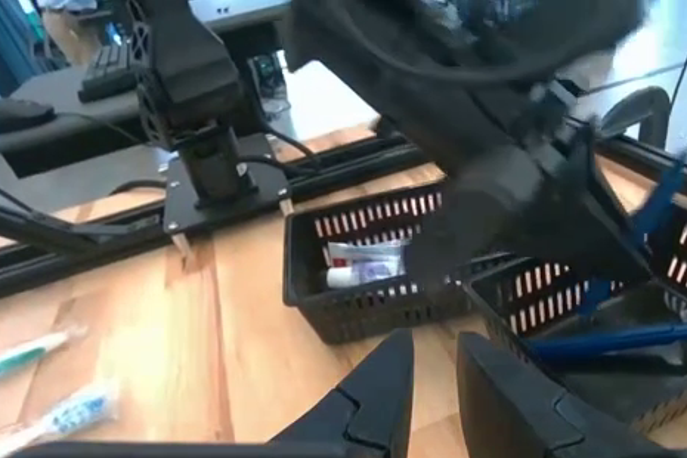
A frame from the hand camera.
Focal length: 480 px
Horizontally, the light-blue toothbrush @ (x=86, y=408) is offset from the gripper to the left.
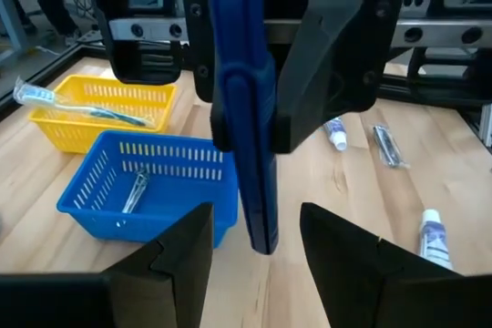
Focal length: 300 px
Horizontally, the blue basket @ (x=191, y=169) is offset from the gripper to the left.
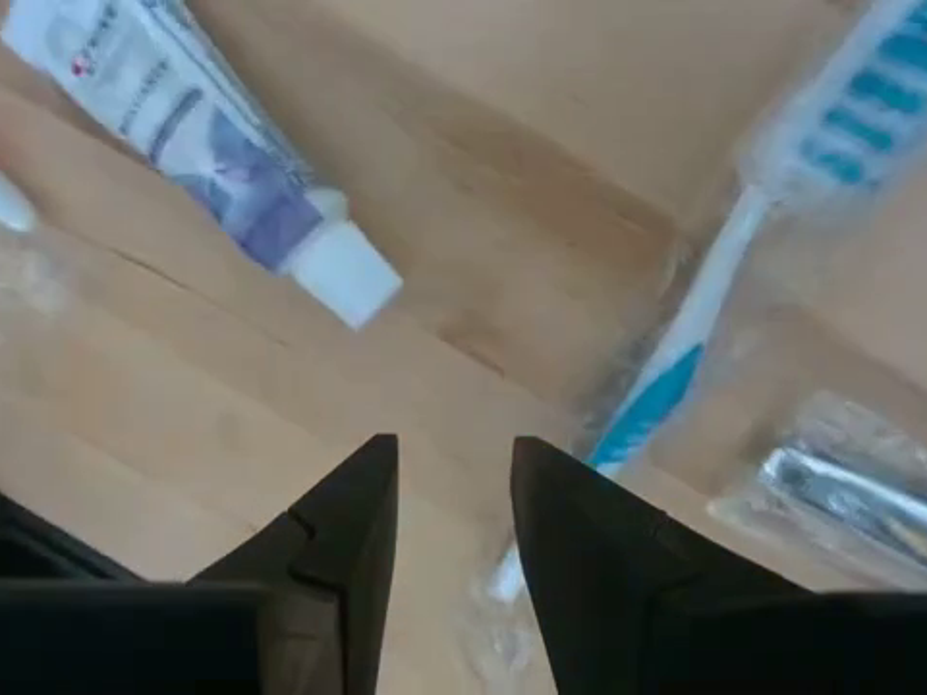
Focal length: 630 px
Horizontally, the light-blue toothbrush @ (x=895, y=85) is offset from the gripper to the right.
